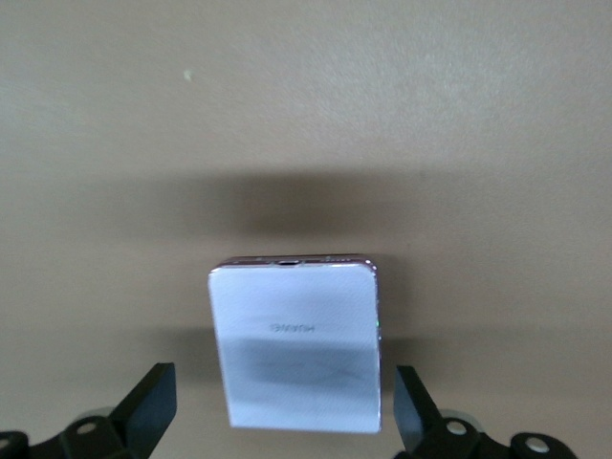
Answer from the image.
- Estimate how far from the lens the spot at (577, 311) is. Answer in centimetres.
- 16.7 cm.
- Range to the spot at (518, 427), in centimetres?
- 18.5 cm.
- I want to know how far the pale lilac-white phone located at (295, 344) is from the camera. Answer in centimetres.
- 16.8 cm.
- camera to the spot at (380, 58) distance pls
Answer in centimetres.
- 15.0 cm.
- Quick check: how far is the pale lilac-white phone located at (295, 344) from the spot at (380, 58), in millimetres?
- 128 mm.
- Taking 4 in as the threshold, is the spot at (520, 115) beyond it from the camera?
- Yep.
